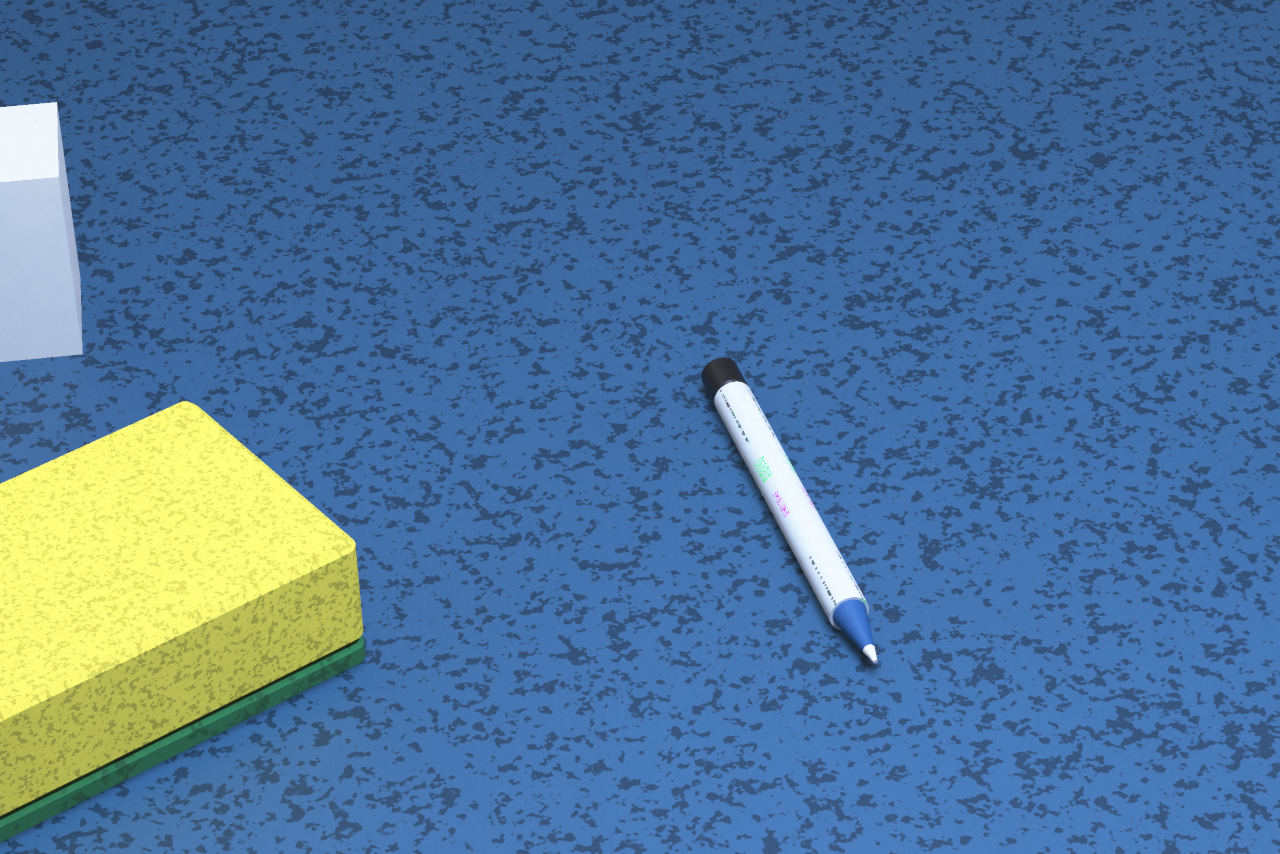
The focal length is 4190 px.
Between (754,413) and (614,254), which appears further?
(614,254)

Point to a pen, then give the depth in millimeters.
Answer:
(789, 503), 958 millimeters

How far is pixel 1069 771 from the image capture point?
0.896 metres

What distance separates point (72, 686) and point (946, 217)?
291mm

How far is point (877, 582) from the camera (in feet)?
3.113

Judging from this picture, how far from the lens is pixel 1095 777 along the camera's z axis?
2.935 ft

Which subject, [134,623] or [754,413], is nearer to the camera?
[134,623]

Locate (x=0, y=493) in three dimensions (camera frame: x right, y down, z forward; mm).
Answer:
(-142, 15, 928)

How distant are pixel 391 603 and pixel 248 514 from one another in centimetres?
4.6

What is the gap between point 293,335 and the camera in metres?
1.032

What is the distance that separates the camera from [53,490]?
92.8cm

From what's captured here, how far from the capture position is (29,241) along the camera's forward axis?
100.6 cm

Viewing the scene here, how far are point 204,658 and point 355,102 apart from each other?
25.6 centimetres

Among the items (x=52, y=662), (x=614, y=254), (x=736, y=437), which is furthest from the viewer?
(x=614, y=254)

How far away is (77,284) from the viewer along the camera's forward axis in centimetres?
103.6

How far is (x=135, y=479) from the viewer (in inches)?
36.64

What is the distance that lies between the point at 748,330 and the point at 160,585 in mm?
190

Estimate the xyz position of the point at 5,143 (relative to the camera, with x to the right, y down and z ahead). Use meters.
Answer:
(-0.153, -0.068, 1.008)
